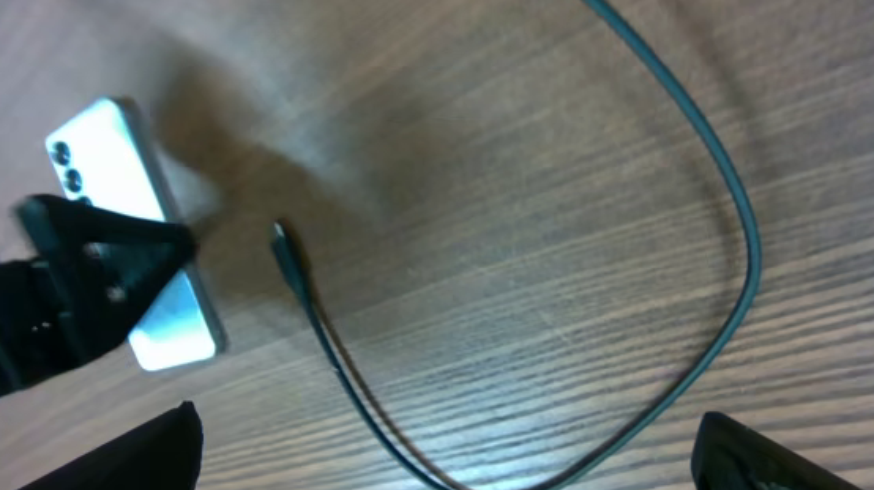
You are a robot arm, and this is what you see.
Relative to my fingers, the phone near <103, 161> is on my left.
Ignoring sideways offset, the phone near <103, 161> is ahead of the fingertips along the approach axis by 19.9 centimeters.
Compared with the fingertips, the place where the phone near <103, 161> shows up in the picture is higher.
